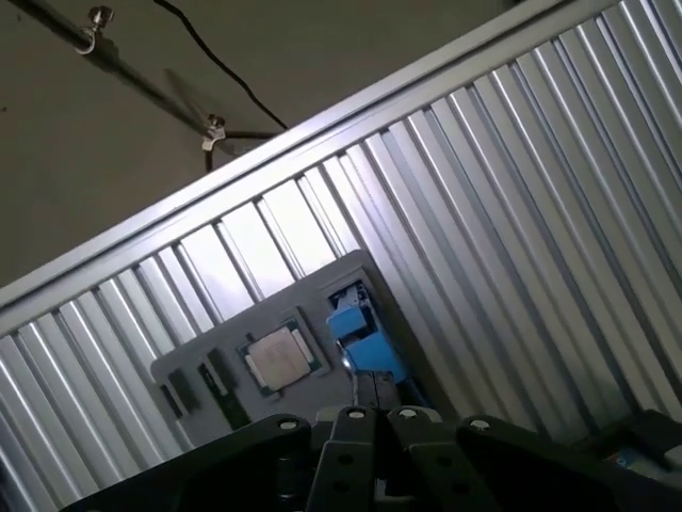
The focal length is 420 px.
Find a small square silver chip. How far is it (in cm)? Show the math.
Location: (279, 357)
Edges: (264, 337), (290, 384)
Apparent size = √((290 - 264)² + (384 - 337)²) = 54 px
True size ≈ 4.3 cm
Depth = focal length · true size / apparent size = 420 · 4.3 / 54 = 33.4 cm
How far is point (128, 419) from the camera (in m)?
0.358
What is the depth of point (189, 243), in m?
0.352
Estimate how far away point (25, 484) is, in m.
0.362
